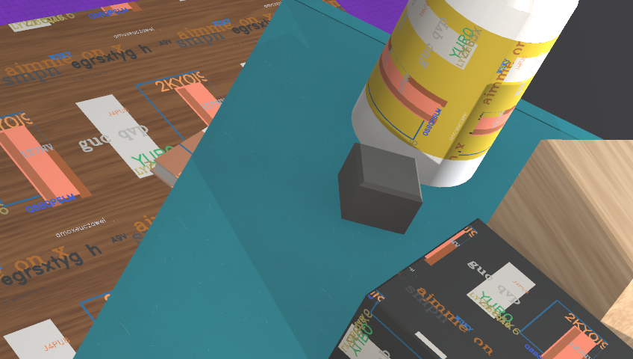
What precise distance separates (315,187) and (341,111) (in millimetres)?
54

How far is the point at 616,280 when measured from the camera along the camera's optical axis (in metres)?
0.44

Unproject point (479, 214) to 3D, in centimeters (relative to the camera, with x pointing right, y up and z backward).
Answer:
(6.5, -1.4, -53.0)

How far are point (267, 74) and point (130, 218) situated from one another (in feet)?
1.33

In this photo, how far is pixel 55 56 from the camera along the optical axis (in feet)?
3.38

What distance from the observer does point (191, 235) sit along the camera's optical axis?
45.9 centimetres

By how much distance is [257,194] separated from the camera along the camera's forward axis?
48.8 centimetres

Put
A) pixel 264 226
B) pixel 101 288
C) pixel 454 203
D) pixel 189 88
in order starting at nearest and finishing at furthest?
pixel 264 226
pixel 454 203
pixel 101 288
pixel 189 88

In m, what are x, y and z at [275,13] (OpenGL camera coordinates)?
(-0.018, 0.072, -0.581)

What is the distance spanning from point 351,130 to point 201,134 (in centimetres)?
48.1

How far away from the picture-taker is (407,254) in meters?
0.49

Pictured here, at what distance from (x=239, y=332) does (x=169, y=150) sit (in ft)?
1.83

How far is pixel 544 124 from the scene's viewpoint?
598 millimetres

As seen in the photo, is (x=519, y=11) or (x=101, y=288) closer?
(x=519, y=11)

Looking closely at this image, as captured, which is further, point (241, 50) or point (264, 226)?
point (241, 50)

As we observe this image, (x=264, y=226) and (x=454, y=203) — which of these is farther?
(x=454, y=203)

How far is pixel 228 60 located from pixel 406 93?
613mm

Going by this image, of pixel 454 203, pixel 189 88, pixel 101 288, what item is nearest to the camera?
pixel 454 203

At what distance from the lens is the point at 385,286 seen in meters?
0.41

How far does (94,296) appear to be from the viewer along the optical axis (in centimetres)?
86.5

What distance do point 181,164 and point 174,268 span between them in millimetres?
535

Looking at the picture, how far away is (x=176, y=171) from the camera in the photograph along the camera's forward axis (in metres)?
0.97

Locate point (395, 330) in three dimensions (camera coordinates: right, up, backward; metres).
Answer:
(0.024, -0.046, -0.407)
